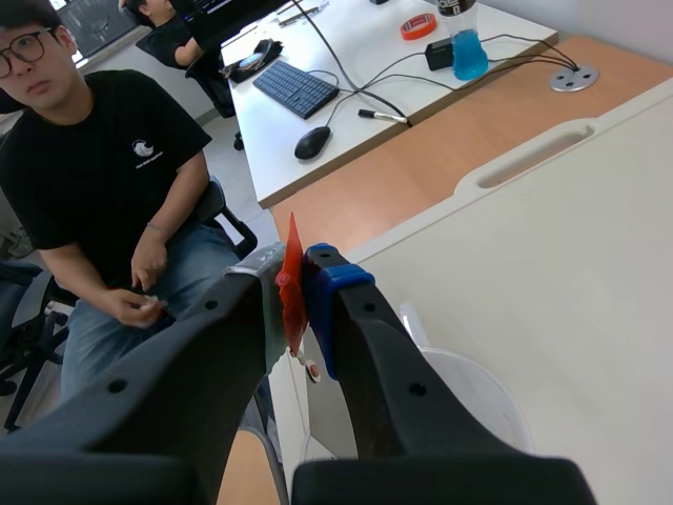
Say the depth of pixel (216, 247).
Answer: 1124 millimetres
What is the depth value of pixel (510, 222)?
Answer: 314 millimetres
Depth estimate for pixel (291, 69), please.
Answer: 1191 millimetres
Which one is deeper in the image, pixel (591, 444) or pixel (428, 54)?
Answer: pixel (428, 54)
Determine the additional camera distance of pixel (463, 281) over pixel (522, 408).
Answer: 62 millimetres
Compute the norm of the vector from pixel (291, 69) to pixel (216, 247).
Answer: 558 millimetres
